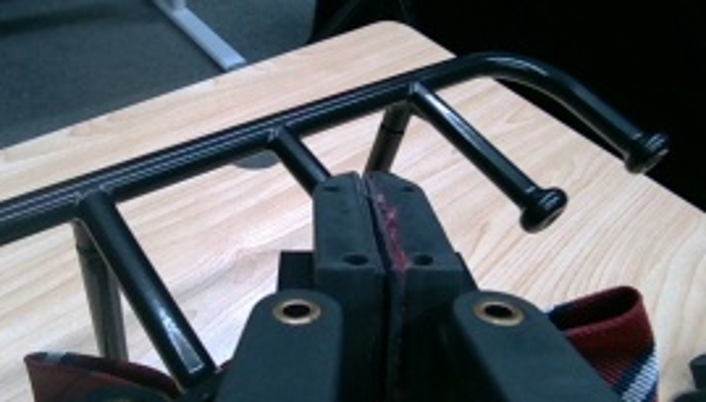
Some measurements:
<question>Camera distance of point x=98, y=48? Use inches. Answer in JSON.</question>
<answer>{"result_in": 60.5}</answer>
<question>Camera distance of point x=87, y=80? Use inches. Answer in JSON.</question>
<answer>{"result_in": 56.6}</answer>
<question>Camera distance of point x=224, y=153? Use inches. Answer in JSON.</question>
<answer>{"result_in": 4.8}</answer>
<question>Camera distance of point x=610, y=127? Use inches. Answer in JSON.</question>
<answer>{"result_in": 6.4}</answer>
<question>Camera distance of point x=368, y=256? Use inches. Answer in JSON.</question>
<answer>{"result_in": 3.3}</answer>
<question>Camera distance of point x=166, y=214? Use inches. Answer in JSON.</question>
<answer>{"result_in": 13.7}</answer>
